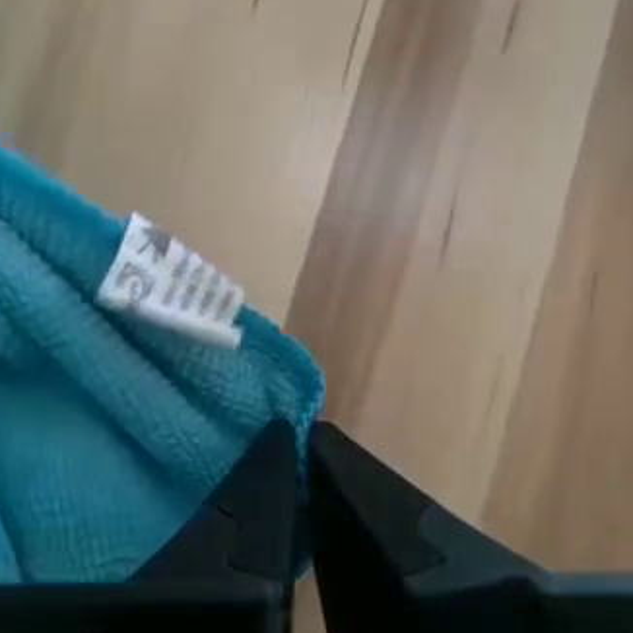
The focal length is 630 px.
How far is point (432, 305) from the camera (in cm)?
11.4
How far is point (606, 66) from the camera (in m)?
0.12
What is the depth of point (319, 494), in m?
0.09
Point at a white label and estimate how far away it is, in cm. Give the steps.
Location: (175, 284)
Opposite edges: (114, 257), (239, 312)
Size in pixels = √((239 − 114)² + (312 − 257)²) = 137 px
Real size ≈ 2.3 cm
Distance from the camera = focal length × real size ÷ size in pixels = 630 × 2.3 ÷ 137 = 10.6 cm
